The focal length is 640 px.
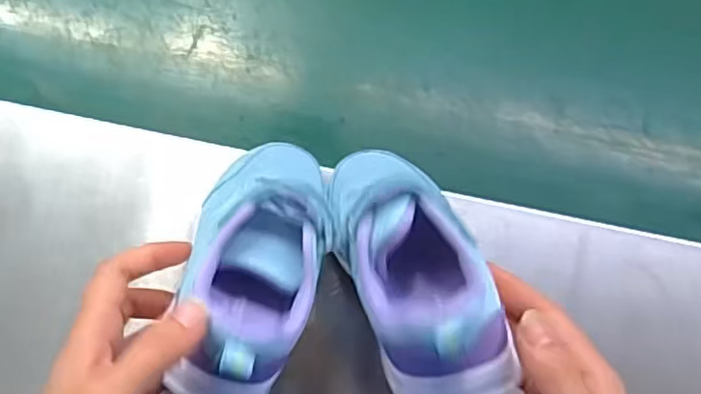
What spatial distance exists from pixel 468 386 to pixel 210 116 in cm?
27.0

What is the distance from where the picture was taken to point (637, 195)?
1.617 ft

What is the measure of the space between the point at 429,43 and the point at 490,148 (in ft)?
0.313

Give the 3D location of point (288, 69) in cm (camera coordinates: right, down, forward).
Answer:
(-4.9, -9.9, 49.1)

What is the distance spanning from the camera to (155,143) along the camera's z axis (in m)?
0.441

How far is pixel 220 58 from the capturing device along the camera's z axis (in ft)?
1.595

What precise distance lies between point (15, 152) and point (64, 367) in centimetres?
21.8

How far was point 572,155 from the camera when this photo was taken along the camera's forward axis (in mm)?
493

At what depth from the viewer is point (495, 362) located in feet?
1.029

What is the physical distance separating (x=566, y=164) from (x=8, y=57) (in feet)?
1.405

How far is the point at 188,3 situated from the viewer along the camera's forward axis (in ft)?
1.626

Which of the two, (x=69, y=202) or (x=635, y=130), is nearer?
(x=69, y=202)

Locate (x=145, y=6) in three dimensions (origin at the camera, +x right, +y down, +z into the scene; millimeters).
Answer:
(-163, -152, 489)

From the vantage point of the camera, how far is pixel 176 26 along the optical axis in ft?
1.601

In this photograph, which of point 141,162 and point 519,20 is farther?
point 519,20

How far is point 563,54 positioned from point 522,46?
31 mm

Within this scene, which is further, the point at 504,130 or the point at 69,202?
the point at 504,130

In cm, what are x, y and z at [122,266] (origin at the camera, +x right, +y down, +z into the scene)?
(-11.6, 3.5, 31.2)

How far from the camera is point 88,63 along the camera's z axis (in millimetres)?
469

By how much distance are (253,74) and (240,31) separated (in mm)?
40

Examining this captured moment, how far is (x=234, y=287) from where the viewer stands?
34.6cm
